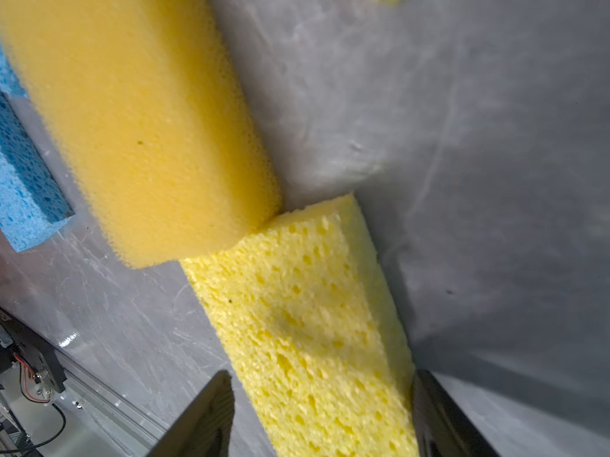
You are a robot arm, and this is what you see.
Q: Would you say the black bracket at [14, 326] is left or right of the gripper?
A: Left, judging by the image.
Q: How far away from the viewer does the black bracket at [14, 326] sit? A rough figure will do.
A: Depth: 33cm.
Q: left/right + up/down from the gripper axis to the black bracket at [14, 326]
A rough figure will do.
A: It's 34cm left and 17cm down.
